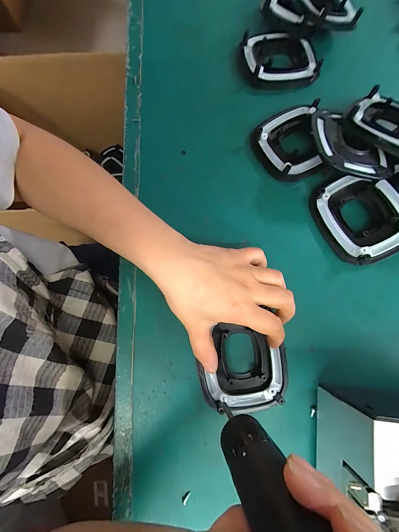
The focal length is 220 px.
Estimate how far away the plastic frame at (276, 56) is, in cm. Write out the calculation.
Opposite edges: (239, 61), (323, 61)
True span ≈ 11.5 cm
Apparent span = 323 − 239 = 84 px
Depth = focal length × true span ÷ apparent span = 220 × 11.5 ÷ 84 = 30.1 cm
